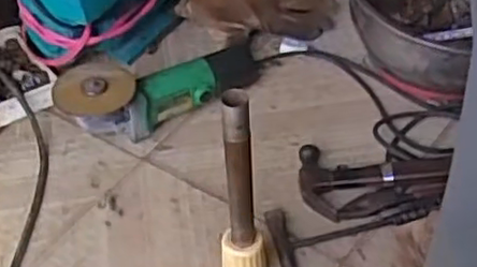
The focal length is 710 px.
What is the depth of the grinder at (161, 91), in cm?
93.3
